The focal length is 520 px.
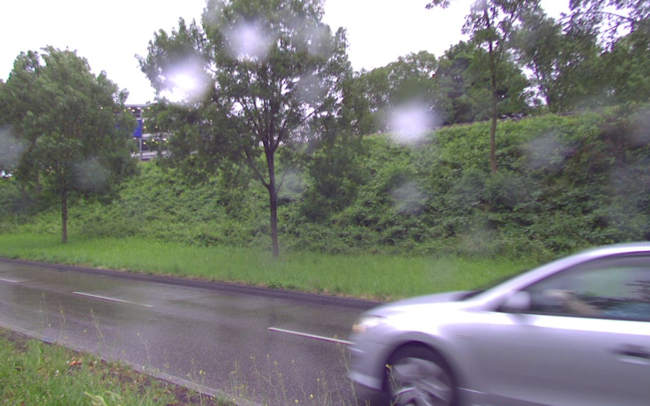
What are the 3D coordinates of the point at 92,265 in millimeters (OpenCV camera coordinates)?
(-7973, 2089, 17095)

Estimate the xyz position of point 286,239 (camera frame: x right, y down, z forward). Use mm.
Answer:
(-1682, 1519, 21981)

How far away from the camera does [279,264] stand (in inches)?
641

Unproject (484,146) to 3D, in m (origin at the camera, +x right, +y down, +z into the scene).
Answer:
(6.88, -2.39, 23.55)

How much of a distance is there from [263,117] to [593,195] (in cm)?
1089

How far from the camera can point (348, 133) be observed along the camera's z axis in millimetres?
15623

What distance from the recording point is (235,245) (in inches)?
854

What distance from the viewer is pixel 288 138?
18301 mm

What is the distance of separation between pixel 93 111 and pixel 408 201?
52.6ft

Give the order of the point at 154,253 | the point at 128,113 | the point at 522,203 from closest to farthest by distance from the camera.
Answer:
1. the point at 522,203
2. the point at 154,253
3. the point at 128,113

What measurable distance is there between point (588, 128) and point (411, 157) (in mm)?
7375

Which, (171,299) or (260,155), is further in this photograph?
(260,155)

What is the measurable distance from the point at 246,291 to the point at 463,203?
425 inches

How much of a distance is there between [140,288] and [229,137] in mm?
5455

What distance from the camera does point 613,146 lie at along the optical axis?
63.6 ft

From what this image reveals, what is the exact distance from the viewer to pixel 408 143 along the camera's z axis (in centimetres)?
2715

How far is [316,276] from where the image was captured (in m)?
12.0

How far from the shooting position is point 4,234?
35.3 m

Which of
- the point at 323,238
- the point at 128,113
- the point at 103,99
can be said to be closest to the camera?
the point at 323,238

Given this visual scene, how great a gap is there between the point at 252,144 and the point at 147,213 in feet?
63.7

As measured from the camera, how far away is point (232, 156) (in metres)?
18.5

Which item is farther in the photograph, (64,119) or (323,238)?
(64,119)

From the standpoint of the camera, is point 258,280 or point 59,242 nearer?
point 258,280
